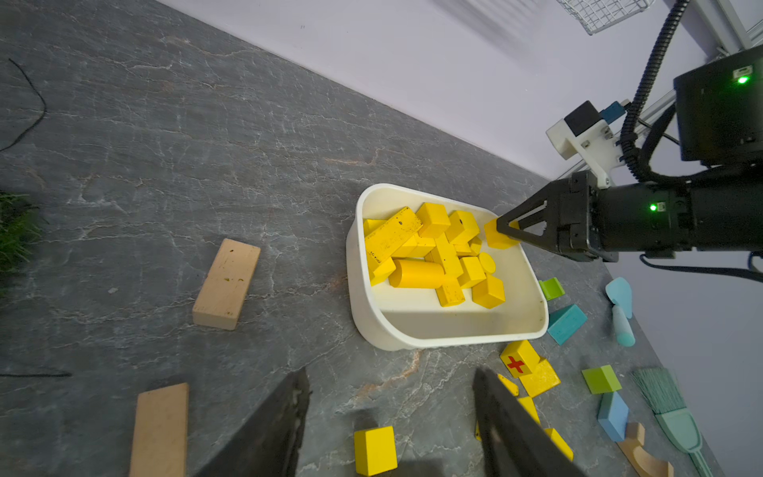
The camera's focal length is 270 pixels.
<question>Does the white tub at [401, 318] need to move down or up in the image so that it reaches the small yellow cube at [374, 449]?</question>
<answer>down</answer>
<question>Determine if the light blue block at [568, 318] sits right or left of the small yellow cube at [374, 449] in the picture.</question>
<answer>right</answer>
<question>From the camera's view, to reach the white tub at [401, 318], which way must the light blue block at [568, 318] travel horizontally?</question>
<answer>left</answer>
